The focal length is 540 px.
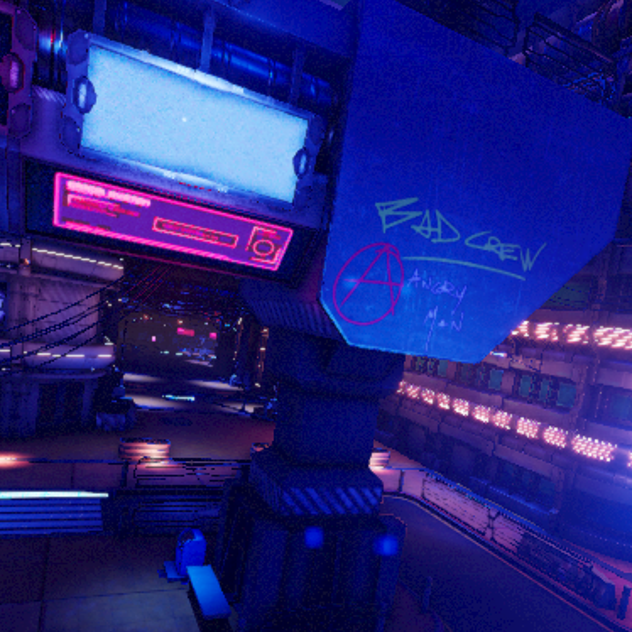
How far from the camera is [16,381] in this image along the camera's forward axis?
26.9 metres

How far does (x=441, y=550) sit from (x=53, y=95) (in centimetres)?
1836

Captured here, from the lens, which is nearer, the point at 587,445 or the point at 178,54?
the point at 178,54

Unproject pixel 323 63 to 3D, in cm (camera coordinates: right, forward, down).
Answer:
(22, 1076, -453)

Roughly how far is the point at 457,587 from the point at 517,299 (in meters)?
10.4

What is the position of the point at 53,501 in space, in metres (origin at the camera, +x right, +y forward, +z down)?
(-9.49, 19.93, 6.86)

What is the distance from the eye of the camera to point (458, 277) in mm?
11188

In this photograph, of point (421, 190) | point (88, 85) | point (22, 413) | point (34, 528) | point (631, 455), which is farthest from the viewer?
point (22, 413)

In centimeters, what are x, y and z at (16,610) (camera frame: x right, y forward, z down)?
(-695, 1244, 692)

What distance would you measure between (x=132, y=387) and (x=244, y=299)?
110 ft

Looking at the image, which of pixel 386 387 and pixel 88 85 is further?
pixel 386 387

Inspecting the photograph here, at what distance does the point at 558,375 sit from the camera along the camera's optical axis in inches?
943

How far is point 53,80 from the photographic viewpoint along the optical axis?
9.23 m

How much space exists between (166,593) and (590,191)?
14.6 metres

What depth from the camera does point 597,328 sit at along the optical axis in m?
21.9

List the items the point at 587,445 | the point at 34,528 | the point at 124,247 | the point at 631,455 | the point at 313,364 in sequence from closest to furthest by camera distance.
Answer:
the point at 124,247
the point at 313,364
the point at 34,528
the point at 631,455
the point at 587,445

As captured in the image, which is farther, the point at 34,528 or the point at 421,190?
the point at 34,528

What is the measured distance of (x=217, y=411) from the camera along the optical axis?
40.4 m

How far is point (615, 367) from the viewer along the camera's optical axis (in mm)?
21632

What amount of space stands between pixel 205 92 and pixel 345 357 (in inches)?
253

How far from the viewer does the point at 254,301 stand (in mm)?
14743

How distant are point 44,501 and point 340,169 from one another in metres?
16.9

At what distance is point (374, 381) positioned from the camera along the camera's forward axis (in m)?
13.9
